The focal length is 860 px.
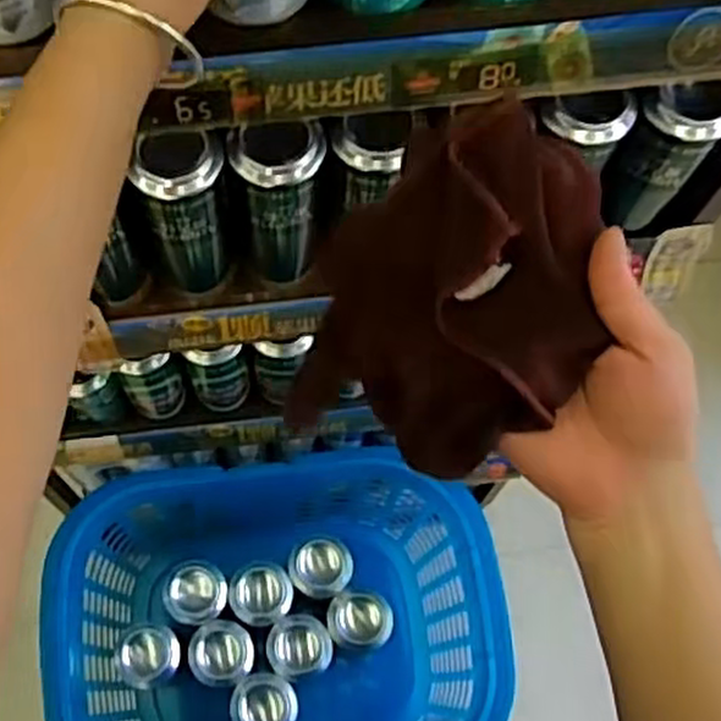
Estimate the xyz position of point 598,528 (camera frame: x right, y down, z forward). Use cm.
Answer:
(10.7, 7.7, 39.8)

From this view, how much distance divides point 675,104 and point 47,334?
44.4 cm

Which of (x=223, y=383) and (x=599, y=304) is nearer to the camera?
(x=599, y=304)

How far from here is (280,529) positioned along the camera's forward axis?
1.085 meters

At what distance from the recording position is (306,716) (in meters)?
0.990

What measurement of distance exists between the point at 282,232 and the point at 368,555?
0.512m

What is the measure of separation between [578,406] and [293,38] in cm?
26.0

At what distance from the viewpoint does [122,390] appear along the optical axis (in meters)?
0.865

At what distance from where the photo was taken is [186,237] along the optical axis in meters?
0.625

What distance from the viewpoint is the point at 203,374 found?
33.75 inches

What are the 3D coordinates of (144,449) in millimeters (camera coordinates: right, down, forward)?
(-244, 101, 950)

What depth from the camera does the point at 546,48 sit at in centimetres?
51.0

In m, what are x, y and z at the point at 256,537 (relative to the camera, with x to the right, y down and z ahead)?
(-0.135, 0.227, 1.081)

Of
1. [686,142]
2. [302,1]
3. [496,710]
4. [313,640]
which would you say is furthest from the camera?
[313,640]

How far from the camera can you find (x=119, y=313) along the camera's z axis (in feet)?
2.274

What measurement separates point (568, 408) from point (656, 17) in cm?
24.8

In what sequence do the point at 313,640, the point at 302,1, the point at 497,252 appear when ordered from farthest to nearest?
1. the point at 313,640
2. the point at 302,1
3. the point at 497,252

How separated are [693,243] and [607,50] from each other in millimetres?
249

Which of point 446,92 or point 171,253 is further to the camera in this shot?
point 171,253

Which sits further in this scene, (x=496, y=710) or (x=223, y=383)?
(x=223, y=383)

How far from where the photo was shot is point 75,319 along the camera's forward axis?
1.198 feet

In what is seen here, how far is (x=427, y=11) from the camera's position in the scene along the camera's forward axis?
1.637 ft

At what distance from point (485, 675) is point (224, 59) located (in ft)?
1.867
